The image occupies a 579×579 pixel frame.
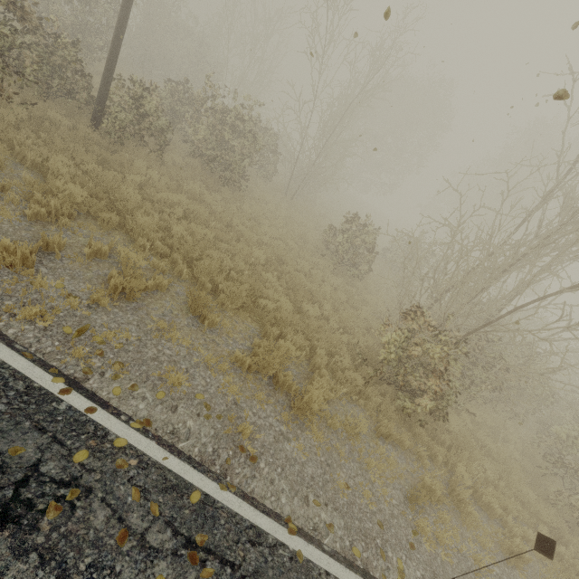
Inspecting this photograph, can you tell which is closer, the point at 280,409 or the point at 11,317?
the point at 11,317

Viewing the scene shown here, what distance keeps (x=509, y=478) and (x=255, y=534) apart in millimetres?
7845

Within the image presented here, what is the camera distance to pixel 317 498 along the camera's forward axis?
461 centimetres

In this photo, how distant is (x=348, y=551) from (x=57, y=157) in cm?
974

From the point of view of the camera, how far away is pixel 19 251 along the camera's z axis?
15.0 ft

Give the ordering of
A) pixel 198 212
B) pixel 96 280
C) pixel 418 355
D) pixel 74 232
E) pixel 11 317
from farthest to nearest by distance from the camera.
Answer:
pixel 198 212 > pixel 418 355 > pixel 74 232 > pixel 96 280 > pixel 11 317

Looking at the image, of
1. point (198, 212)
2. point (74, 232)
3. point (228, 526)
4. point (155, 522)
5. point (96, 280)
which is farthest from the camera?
point (198, 212)

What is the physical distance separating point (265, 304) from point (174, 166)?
26.3ft

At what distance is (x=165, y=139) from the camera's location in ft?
36.4

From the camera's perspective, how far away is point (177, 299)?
625 cm

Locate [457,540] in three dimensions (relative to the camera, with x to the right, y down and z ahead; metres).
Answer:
(3.19, 4.78, 5.51)

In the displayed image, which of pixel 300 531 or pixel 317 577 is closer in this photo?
pixel 317 577

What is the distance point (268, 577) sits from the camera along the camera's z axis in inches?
132

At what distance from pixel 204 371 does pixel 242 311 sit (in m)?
2.48

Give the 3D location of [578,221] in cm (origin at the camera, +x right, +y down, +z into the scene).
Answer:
(735, -174, 736)

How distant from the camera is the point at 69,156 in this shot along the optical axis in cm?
747

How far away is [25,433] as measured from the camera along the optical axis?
311 cm

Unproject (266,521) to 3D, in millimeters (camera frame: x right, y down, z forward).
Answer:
(-303, 3051, 3807)

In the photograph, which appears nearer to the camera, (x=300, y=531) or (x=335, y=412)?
(x=300, y=531)

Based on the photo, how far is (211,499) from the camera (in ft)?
11.9

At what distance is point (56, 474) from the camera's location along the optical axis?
2.99 meters

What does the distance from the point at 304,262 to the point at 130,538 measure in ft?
29.9

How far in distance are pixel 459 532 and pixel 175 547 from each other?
568 cm
